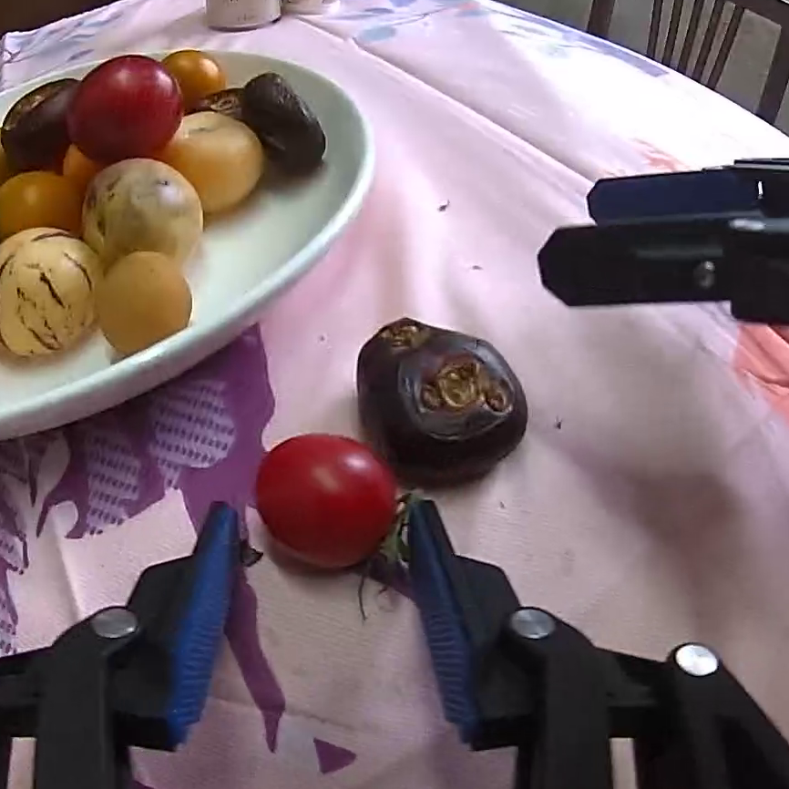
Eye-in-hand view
Operator: In terms of distance to the camera, which is greater: the white plate at pixel (271, 242) or the glossy red cherry tomato at pixel (326, 494)?
Robot: The white plate
Operator: Looking at the glossy red cherry tomato at pixel (326, 494), how wide is it?
Robot: Around 1.2 in
